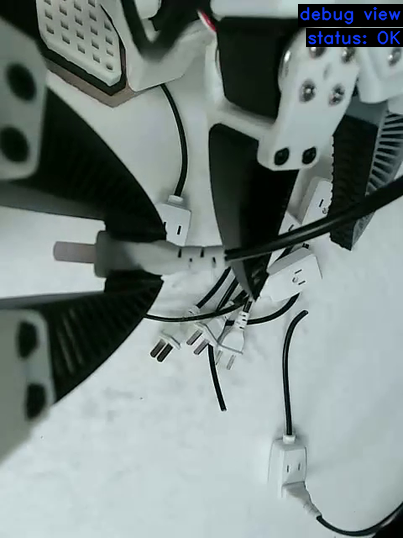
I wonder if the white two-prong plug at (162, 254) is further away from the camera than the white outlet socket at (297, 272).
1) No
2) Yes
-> 1
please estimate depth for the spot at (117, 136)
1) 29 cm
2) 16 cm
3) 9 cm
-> 1
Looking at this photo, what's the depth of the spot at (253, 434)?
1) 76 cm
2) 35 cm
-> 2
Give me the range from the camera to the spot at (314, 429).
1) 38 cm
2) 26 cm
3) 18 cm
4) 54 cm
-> 1
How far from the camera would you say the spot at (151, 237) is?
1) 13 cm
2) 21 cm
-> 1
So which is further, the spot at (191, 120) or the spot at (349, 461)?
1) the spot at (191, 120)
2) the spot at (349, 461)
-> 2
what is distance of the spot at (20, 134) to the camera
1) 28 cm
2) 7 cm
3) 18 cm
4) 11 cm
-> 2
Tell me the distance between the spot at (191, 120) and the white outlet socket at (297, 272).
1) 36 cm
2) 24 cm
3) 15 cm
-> 3
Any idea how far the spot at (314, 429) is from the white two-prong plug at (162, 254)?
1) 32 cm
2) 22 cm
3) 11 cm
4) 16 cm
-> 1
